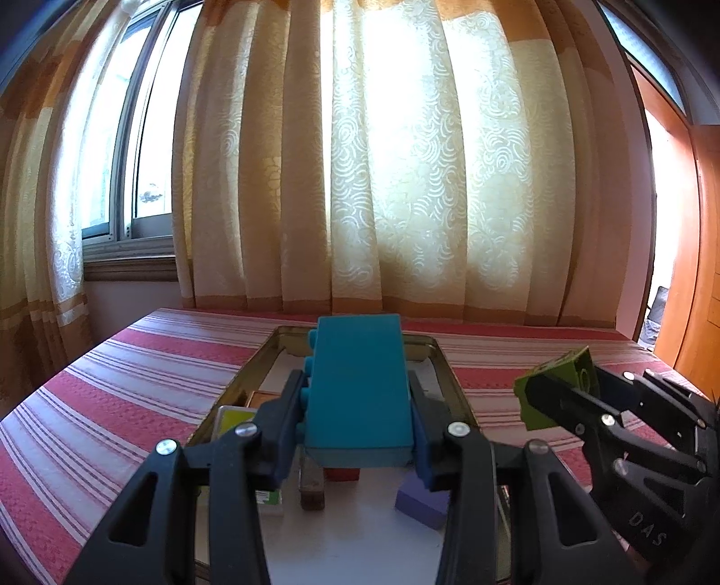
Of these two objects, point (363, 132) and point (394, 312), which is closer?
point (363, 132)

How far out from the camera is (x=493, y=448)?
0.232 feet

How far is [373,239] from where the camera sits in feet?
1.498

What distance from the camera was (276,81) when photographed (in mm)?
355

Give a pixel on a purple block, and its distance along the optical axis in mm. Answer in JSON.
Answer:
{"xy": [423, 500], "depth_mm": 138}

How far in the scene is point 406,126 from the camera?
1.335 ft

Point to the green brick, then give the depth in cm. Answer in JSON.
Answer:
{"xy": [538, 417], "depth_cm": 10.6}

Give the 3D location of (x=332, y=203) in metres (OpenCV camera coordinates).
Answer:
(-0.033, -0.174, 0.434)

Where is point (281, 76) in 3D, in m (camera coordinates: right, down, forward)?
(-0.128, -0.416, 0.351)

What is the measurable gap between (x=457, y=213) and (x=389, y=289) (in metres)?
0.190

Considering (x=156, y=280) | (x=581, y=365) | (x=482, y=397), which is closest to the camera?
(x=581, y=365)

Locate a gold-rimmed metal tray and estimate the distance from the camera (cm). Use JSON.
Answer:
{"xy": [443, 360], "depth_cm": 27.7}

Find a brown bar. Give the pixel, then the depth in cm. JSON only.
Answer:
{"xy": [312, 486], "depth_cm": 14.4}

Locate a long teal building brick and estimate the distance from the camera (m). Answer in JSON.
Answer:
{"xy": [360, 383], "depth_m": 0.103}

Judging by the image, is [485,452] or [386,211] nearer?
[485,452]

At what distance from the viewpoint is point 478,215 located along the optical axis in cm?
46.1

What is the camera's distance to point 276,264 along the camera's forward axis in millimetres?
485

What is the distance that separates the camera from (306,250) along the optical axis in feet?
1.541

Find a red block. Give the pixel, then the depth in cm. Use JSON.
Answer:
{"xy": [342, 474], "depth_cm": 17.3}

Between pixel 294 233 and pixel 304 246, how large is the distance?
0.028 m

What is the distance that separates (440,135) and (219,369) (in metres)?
0.493

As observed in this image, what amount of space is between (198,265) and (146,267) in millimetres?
209

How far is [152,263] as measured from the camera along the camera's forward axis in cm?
53.7
